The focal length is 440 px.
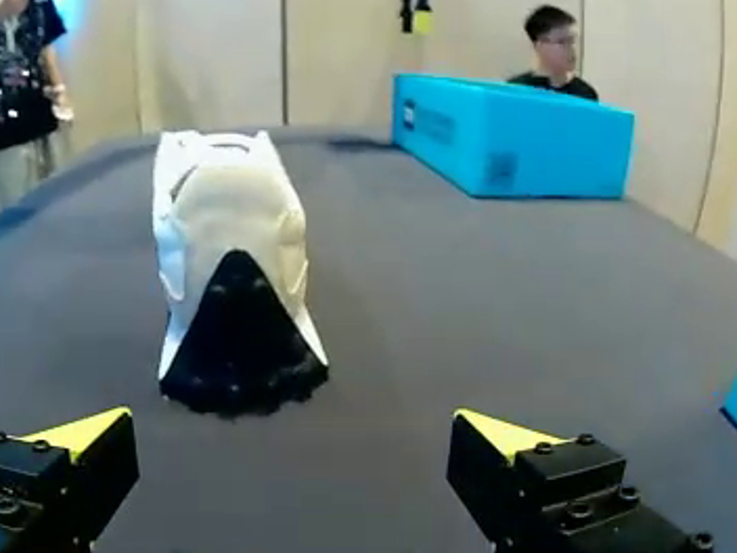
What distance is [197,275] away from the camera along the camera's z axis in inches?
7.37

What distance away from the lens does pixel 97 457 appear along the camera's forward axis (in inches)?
3.37

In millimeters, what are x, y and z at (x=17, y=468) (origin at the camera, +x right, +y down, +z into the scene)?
(-65, 39, 59)

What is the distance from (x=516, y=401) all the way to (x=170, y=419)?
18.9 cm

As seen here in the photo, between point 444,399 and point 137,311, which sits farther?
point 137,311

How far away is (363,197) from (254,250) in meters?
0.361

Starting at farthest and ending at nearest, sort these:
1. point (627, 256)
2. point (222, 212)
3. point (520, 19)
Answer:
point (520, 19) > point (627, 256) > point (222, 212)

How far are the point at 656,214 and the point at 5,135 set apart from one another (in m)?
1.727

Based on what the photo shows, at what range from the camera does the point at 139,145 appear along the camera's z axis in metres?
0.797

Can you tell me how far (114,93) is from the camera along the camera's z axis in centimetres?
173.3

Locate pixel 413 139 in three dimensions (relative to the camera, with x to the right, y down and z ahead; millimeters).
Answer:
(84, -239, 748)

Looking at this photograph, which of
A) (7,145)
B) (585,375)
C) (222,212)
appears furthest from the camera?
(7,145)

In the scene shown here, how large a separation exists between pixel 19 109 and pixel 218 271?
1453mm

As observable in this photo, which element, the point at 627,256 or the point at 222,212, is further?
the point at 627,256

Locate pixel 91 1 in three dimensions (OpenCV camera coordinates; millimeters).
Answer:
(-1241, -1301, 1453)

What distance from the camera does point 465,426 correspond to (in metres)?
0.109

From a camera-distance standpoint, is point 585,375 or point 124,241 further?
point 124,241

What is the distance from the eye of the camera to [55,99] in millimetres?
1149

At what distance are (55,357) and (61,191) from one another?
1.365 feet

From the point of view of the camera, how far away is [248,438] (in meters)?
0.200

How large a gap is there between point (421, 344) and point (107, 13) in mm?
2169

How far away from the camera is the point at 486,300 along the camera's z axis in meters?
0.336

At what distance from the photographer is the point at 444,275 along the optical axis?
0.369 meters
